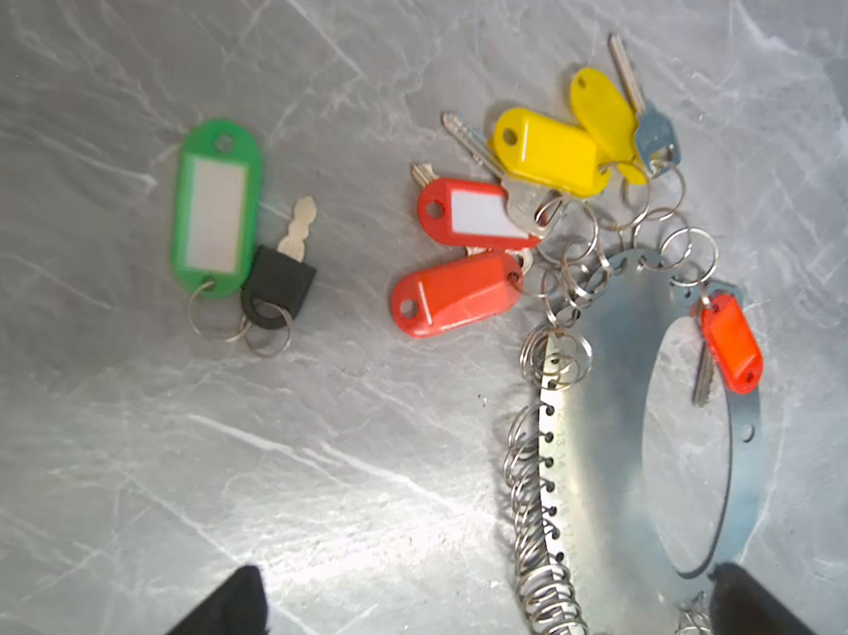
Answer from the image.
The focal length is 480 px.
[request] Fill the blank with left or right so the sentence is correct for the camera view: 'The gripper is not to the ___ of the green tag at pixel [219, 153].'
[reply] left
[request] After exchanging the positions of the red-orange tag at pixel [729, 337] and the green tag at pixel [219, 153], would the camera see the green tag at pixel [219, 153] as the more distant of the two?
[reply] yes
[request] If the lens is focused on the green tag at pixel [219, 153], should I tell the photographer to turn the focus nearer or farther to sharpen the red-orange tag at pixel [729, 337]?
[reply] farther
[request] After releasing the yellow tag at pixel [548, 153], which way in the camera image should the wrist move to get to the green tag at pixel [219, 153], right or left?
[reply] left
[request] Which side edge of the image is the red-orange tag at pixel [729, 337] close to, right or left?
[reply] right
[request] Taking x as the pixel column, increasing rightward, which object would argmax over x return: the yellow tag at pixel [548, 153] or the red-orange tag at pixel [729, 337]?
[reply] the red-orange tag
